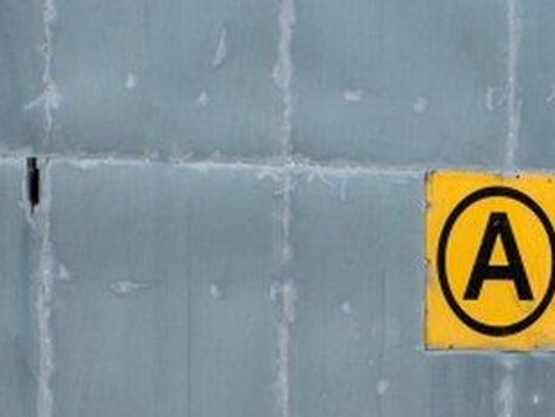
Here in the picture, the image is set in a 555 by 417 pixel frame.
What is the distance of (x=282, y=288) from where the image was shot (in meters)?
13.2

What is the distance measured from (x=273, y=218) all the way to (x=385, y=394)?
3.24ft

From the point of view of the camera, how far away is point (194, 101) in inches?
515

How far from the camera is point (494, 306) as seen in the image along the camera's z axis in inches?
536

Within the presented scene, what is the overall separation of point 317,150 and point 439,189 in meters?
0.64

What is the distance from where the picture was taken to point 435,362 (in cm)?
1352

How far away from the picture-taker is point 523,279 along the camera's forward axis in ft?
44.9

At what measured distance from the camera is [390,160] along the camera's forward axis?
13.4 metres

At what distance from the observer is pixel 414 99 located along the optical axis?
13456 mm

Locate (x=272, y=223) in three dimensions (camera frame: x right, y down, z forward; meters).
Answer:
(-0.02, 0.07, 13.25)

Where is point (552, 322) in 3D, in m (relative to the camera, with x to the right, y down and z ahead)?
(1.32, 0.55, 13.75)

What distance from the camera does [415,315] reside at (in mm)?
13484

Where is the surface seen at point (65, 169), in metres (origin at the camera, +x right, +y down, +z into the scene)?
(-0.95, -0.17, 12.84)

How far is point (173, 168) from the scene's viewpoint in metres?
13.1
